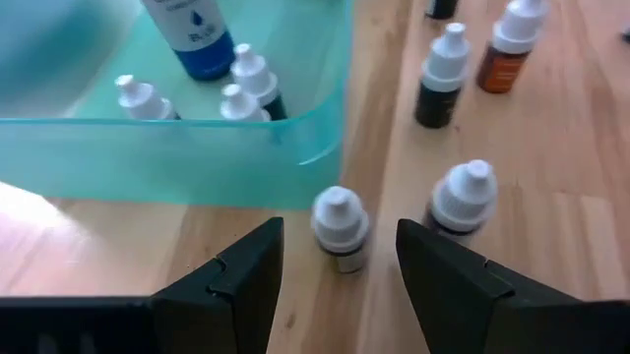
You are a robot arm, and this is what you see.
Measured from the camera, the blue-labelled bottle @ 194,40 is 16.8 cm away.
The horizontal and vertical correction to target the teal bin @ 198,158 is 4.8 cm to the left and 2.7 cm up.
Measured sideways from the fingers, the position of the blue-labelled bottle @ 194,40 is 7.6 cm to the left.
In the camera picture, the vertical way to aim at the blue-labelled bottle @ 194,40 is up.
